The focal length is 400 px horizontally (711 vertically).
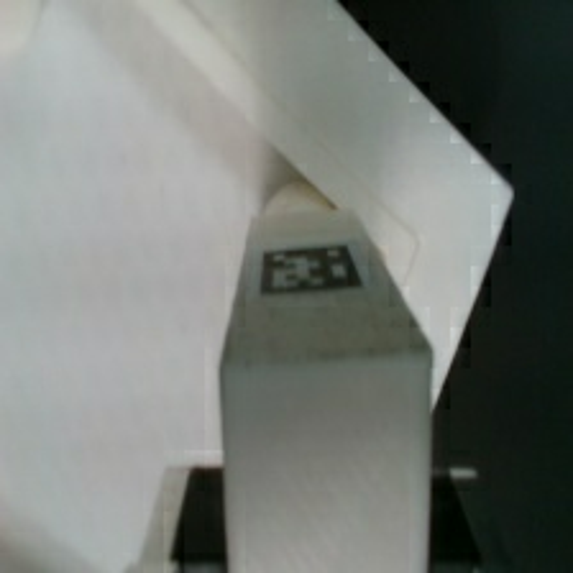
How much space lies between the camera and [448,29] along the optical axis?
0.450ft

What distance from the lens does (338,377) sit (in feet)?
0.206

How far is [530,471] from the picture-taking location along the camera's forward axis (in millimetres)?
164

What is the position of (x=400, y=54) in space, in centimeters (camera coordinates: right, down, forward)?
(3.7, -4.4, 13.8)

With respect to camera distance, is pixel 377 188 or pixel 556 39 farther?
pixel 556 39

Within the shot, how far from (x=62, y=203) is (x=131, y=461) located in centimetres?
6.0

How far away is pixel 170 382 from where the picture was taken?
0.506ft

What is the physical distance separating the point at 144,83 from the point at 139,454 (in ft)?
0.261

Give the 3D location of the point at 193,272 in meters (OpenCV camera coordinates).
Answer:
(-0.036, -0.002, 0.148)

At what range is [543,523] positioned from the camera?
168 mm

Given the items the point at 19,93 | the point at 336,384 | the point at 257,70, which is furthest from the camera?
the point at 19,93

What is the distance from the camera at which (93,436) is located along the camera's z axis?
0.517 ft

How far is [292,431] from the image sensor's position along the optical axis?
2.50 inches

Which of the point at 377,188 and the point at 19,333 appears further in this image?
the point at 19,333

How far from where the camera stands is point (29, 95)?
0.137 m

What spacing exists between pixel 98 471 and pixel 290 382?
12.8 cm

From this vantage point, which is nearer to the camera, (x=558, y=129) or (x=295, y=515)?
(x=295, y=515)

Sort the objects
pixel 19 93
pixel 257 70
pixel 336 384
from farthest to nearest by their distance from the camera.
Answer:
pixel 19 93
pixel 257 70
pixel 336 384

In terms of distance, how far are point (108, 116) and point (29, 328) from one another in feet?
0.183

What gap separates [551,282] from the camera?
0.498ft

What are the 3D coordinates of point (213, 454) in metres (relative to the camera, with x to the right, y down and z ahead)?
(-0.030, 0.038, 0.159)

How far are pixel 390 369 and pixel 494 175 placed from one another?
0.244 ft

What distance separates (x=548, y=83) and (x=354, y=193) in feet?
0.257
